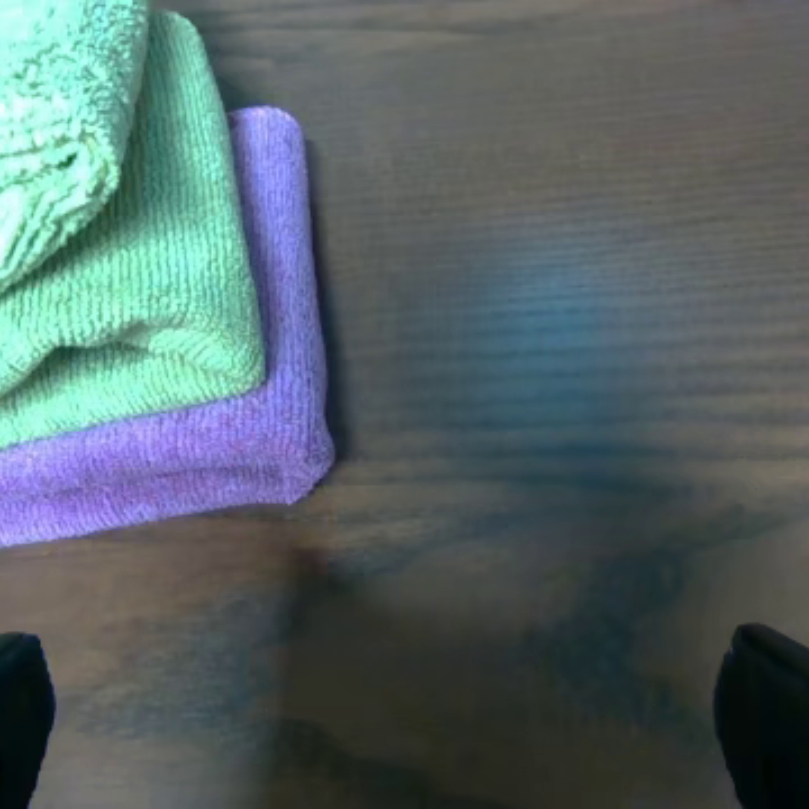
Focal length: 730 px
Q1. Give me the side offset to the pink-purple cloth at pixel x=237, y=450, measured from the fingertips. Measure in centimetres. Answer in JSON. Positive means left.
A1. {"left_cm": 3.0}

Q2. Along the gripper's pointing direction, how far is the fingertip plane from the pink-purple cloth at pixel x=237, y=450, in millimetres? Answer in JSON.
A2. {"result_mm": 77}

